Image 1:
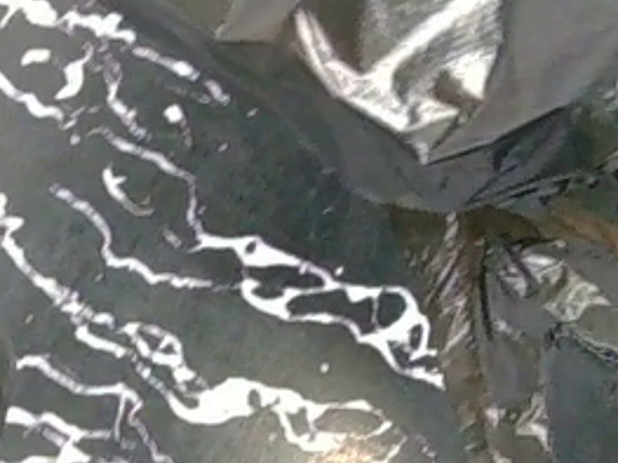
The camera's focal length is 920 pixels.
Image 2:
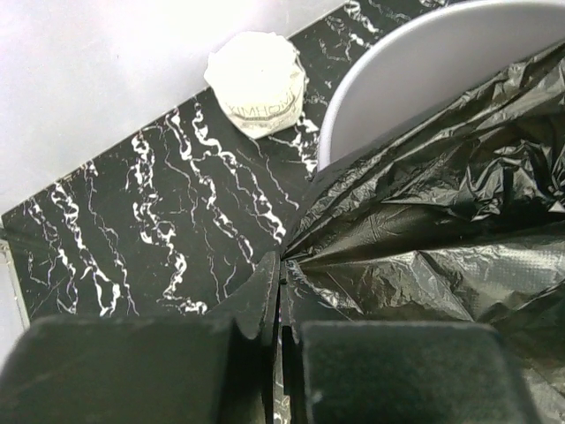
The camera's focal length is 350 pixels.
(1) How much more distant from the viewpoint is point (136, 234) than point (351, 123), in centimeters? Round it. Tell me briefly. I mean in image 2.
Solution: Roughly 28 centimeters farther from the camera.
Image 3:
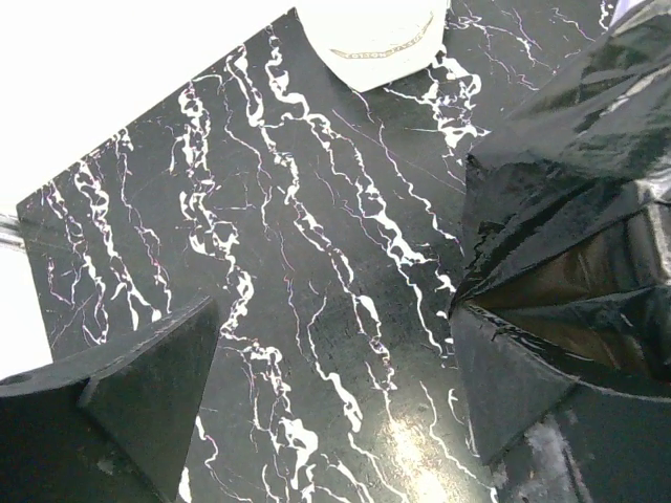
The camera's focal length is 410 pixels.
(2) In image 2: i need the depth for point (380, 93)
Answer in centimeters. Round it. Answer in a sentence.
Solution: The depth is 27 centimeters.
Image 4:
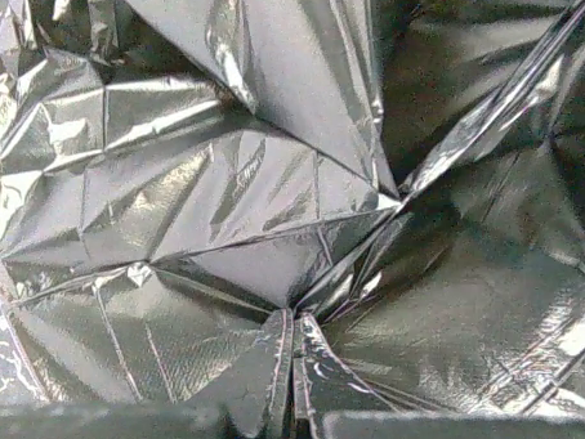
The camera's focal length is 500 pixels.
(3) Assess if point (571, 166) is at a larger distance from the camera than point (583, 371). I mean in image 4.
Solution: yes
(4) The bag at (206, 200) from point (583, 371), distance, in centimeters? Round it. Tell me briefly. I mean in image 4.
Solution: 12 centimeters or so.
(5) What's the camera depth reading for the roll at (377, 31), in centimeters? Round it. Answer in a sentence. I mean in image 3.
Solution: I'd estimate 33 centimeters.
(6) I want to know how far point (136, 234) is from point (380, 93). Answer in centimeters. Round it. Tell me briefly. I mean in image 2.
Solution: roughly 43 centimeters
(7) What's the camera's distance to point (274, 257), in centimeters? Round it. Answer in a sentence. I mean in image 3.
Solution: It's roughly 40 centimeters from the lens.
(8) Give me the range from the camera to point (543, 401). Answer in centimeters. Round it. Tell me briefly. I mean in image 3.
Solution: Depth: 8 centimeters.
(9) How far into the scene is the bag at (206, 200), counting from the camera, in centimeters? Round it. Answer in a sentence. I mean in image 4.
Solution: It's 16 centimeters away.
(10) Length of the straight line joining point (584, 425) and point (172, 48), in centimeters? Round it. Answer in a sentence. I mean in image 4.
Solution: I get 18 centimeters.
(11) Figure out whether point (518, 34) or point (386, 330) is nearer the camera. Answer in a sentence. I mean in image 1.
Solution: That's point (518, 34).
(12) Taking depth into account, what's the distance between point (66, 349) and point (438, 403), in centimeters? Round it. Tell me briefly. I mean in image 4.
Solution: About 12 centimeters, straight-line.
